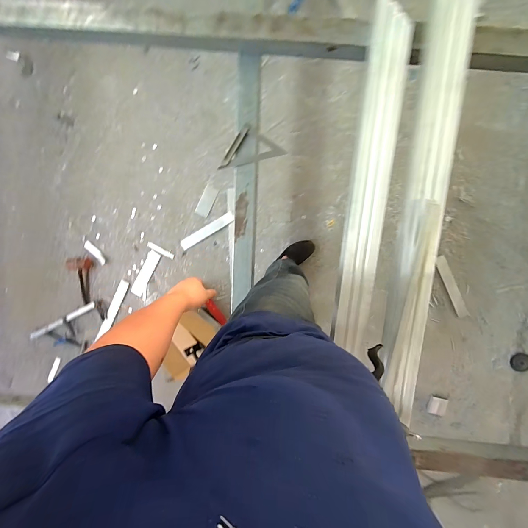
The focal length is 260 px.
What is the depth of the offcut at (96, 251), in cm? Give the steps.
Endpoints: (84, 242), (106, 263)
True size ~ 15.8 cm
Apparent size = sqrt((106 - 84)**2 + (263 - 242)**2) = 30 px
Distance = focal length * true size / apparent size = 260 * 15.8 / 30 = 136.9 cm
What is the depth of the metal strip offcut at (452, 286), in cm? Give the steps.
Endpoints: (438, 256), (464, 317)
True size ~ 33.6 cm
Apparent size = sqrt((464 - 438)**2 + (317 - 256)**2) = 66 px
Distance = focal length * true size / apparent size = 260 * 33.6 / 66 = 132.4 cm
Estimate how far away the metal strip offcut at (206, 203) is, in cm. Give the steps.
Endpoints: (213, 186), (200, 216)
True size ~ 16.9 cm
Apparent size = sqrt((213 - 200)**2 + (216 - 186)**2) = 33 px
Distance = focal length * true size / apparent size = 260 * 16.9 / 33 = 133.2 cm
